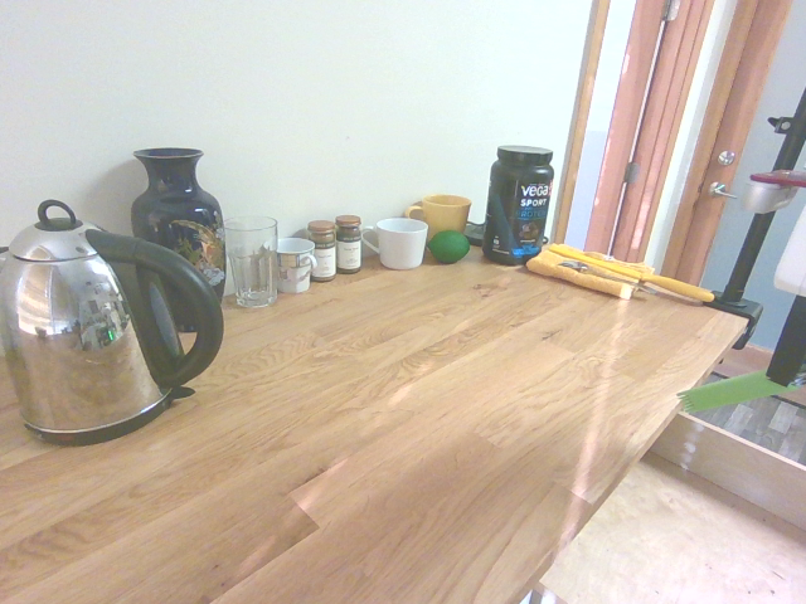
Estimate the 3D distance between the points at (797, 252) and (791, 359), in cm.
13.6
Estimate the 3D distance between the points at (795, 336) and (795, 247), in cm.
11.9
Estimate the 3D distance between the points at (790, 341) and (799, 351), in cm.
1.0
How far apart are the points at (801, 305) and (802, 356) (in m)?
0.047
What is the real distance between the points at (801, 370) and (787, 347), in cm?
2.4
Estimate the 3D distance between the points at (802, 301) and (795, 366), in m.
0.062
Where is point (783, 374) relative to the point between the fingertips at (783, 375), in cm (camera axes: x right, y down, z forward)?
-0.8, -0.3, -1.0
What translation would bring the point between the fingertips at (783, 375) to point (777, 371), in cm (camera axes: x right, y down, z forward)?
-1.1, -0.4, -0.7
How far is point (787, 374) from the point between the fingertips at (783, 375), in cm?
1.4
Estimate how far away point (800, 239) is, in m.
0.334
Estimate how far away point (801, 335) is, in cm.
40.9
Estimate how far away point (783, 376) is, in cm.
43.1
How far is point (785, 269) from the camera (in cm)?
34.2
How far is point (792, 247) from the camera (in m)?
0.338
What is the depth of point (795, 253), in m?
0.337
